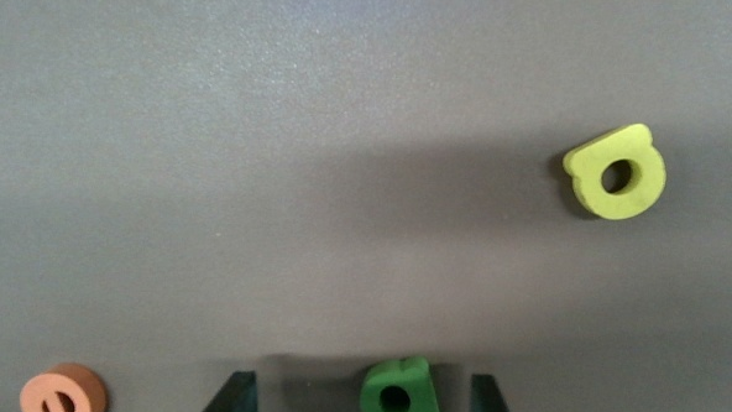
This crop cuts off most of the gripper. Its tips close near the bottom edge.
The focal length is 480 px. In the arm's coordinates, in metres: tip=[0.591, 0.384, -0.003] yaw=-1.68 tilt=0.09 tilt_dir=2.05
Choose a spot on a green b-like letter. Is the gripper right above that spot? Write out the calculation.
Green b-like letter: at (397, 394)
Where the gripper would land: (367, 393)
Error right in the picture ≈ 0.010 m
Error up in the picture ≈ 0.000 m
Picture right, in the arm's axes = (cos(yaw), sin(yaw)) = (cos(-1.68), sin(-1.68)) = (-0.109, -0.994)
Picture up, in the arm's axes = (-sin(yaw), cos(yaw)) = (0.994, -0.109)
Move = error right × picture right + error up × picture up = 0.010 × (-0.109, -0.994) + 0.000 × (0.994, -0.109) = (-0.001, -0.010) m
Target = tip + move = (0.591, 0.384) + (-0.001, -0.010) = (0.590, 0.374) m
Length of the move = √((-0.001)² + (-0.010)²) = 0.010 m
Lined up (within 0.02 m)? 0.010 < 0.02, so yes
